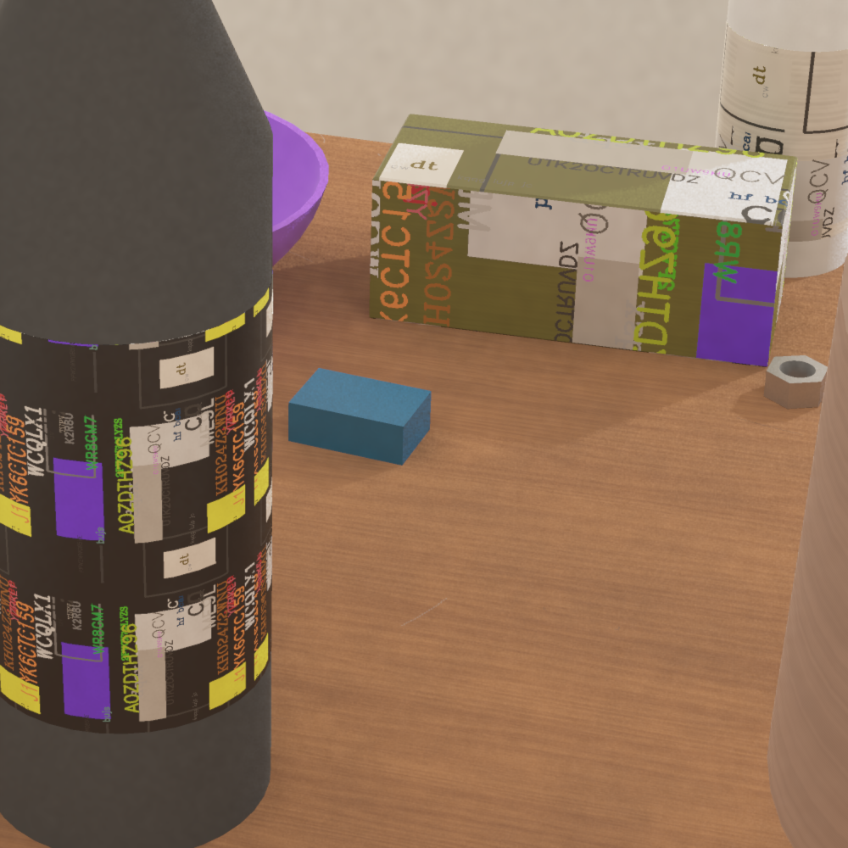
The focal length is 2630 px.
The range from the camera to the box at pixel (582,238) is 91.4 centimeters.
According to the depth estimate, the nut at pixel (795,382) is 89.4 centimeters from the camera.
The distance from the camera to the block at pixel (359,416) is 85.4 centimeters.
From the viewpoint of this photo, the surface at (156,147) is 58.7 centimeters away.
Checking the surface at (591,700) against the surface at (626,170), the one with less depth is the surface at (591,700).
